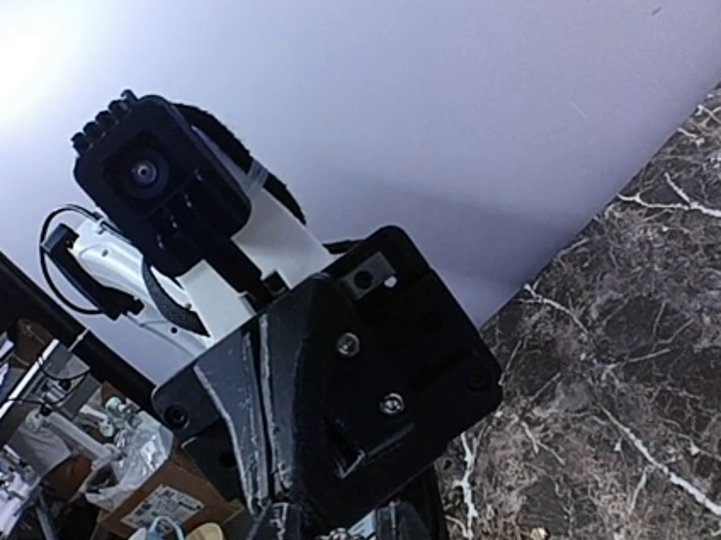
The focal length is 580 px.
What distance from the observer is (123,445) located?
2.865 feet

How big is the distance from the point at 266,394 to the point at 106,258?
313mm

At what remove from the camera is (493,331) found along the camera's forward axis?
690 millimetres

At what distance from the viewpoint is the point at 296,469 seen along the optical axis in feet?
0.338

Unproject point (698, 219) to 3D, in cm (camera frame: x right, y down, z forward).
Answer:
(33.8, -4.5, 51.6)

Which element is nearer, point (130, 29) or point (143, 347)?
point (130, 29)

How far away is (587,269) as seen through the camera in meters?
0.621

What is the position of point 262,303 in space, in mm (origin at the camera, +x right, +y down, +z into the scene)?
(-32, 11, 188)

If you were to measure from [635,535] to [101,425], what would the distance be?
3.751 feet

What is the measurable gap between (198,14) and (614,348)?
0.578 m

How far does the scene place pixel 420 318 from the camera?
185 mm

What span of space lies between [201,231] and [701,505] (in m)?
0.360

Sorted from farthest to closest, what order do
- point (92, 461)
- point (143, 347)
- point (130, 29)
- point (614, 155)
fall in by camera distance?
1. point (92, 461)
2. point (143, 347)
3. point (614, 155)
4. point (130, 29)

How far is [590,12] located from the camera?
64.1cm

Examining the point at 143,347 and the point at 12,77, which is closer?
the point at 12,77

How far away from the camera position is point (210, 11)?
24.38 inches

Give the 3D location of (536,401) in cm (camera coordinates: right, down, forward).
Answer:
(17.1, 12.9, 54.1)

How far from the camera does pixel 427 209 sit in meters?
0.716

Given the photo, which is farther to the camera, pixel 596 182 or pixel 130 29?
pixel 596 182

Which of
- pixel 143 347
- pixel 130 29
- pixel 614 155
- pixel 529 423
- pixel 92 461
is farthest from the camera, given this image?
pixel 92 461

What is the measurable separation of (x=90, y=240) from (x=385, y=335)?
1.002 ft

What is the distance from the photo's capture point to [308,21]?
632 millimetres

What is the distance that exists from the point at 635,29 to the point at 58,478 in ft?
4.890
